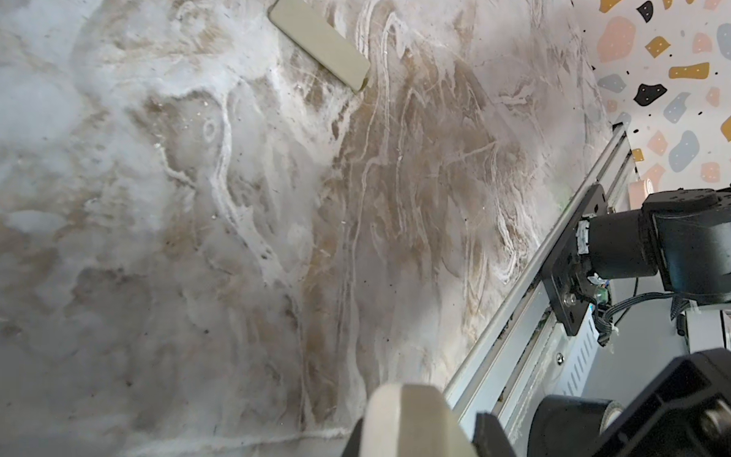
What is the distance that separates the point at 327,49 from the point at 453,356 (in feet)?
0.610

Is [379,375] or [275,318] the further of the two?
[379,375]

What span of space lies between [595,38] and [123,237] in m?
0.675

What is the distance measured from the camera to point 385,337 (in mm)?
227

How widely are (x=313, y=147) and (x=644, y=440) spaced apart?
175 millimetres

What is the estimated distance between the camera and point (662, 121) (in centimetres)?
57.4

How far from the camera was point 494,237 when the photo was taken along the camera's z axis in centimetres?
31.0

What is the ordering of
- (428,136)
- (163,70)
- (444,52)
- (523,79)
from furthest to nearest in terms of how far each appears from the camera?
(523,79), (444,52), (428,136), (163,70)

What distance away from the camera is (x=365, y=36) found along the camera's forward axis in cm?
25.0

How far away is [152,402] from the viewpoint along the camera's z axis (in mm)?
157

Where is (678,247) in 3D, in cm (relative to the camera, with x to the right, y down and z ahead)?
(26.4, 1.5, 31.4)

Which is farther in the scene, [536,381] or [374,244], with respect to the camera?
[536,381]

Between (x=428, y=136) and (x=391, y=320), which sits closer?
(x=391, y=320)

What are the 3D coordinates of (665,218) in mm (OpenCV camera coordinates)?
(256, -8, 318)

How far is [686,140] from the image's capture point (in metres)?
0.563

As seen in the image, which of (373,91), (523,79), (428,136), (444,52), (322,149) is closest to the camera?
(322,149)

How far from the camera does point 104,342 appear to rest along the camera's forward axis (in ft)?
0.494

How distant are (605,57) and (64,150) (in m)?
0.682

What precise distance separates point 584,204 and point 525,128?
0.120 meters

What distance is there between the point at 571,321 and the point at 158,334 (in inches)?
12.93

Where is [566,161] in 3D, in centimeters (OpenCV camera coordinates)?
(22.6, -7.0, 43.0)

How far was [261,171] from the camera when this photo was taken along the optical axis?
0.638ft

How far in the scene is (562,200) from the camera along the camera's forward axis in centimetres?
40.5
